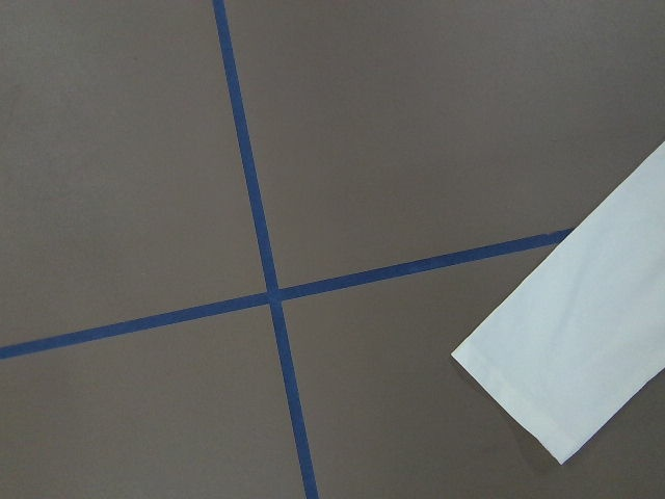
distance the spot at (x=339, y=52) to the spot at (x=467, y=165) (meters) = 0.149
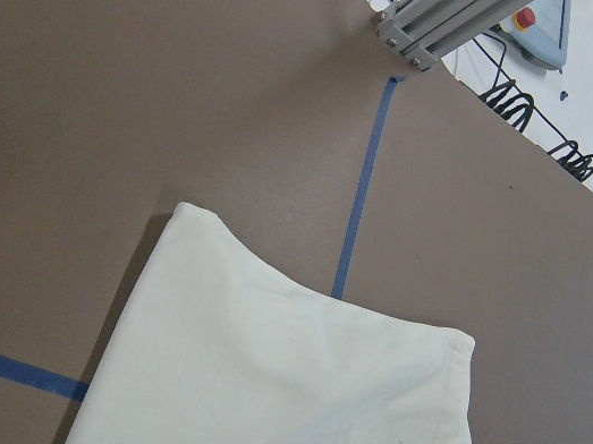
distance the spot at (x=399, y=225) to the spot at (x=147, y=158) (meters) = 0.226
